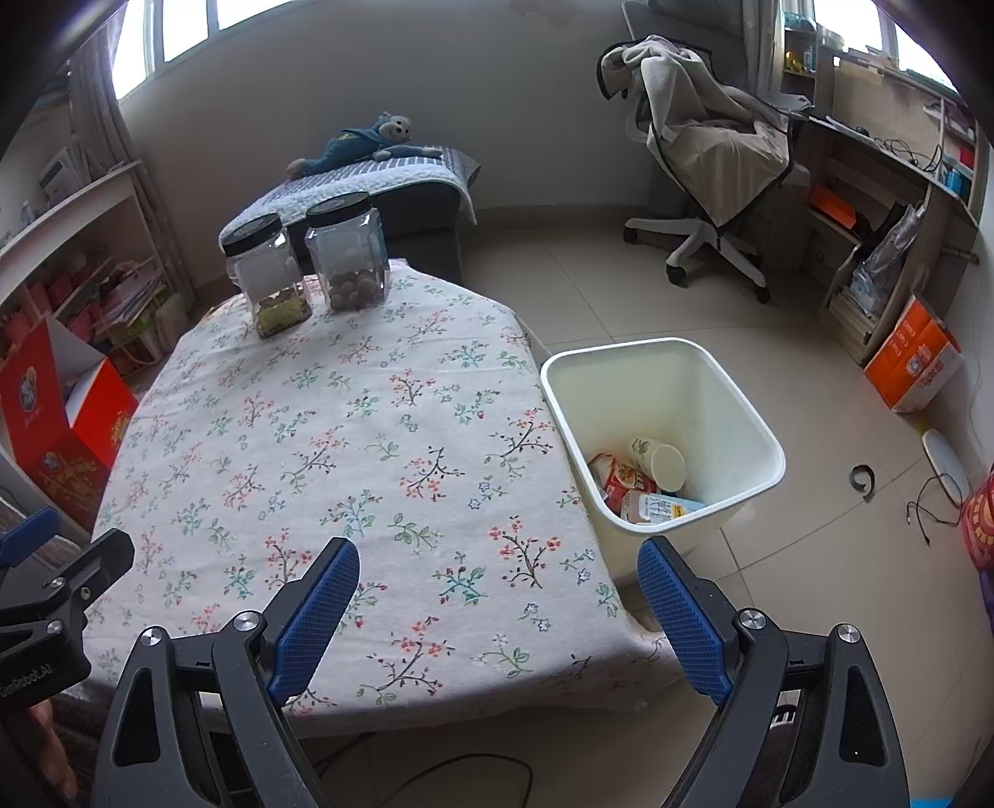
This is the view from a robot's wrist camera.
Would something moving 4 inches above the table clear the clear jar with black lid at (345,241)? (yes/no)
No.
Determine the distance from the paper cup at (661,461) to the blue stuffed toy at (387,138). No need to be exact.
It's about 41 inches.
